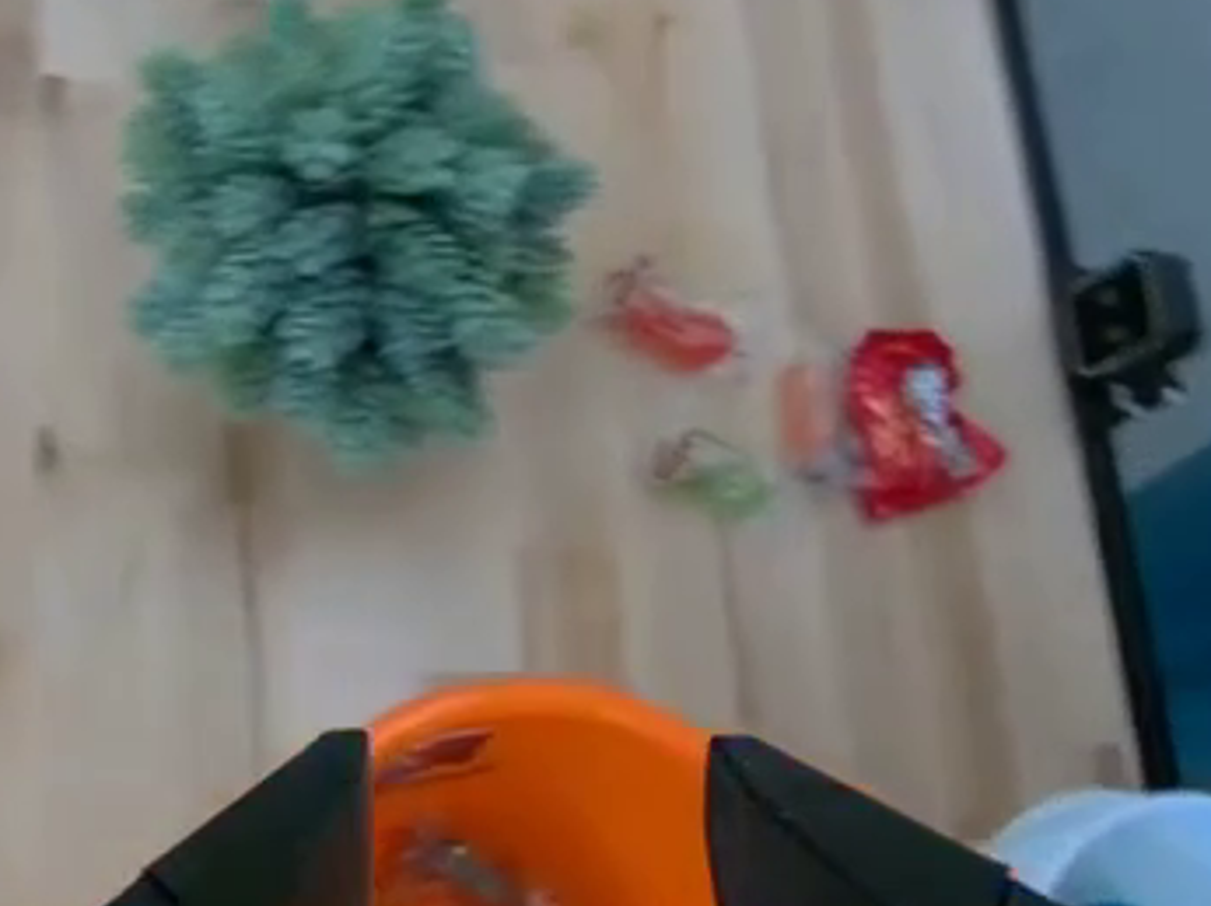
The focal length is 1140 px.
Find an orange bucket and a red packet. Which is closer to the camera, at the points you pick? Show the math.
Orange bucket: at (544, 767), depth ≈ 33.4 cm
Red packet: at (932, 453), depth ≈ 47.4 cm
Compare the depths: 33.4 < 47.4
Closer: orange bucket
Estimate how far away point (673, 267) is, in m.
0.484
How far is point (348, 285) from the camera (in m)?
0.323
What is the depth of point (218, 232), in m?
0.322
